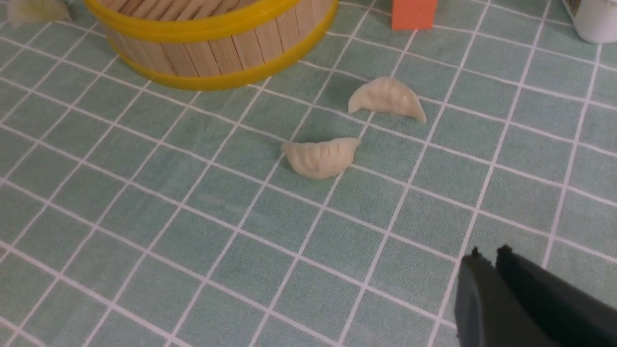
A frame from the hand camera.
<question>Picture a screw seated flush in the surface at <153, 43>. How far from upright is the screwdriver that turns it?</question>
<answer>86°</answer>
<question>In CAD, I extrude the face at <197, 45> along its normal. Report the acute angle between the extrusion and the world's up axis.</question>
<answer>84°</answer>
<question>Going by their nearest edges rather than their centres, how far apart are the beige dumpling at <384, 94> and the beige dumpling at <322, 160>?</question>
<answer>34 mm</answer>
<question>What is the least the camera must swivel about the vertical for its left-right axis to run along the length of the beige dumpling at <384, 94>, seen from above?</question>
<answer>15°</answer>
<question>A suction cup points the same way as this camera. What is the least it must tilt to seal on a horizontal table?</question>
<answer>31°</answer>
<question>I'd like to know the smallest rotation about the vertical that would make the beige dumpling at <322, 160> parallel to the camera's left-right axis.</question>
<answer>1°</answer>
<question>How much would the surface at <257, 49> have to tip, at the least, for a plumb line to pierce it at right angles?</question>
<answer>90°</answer>
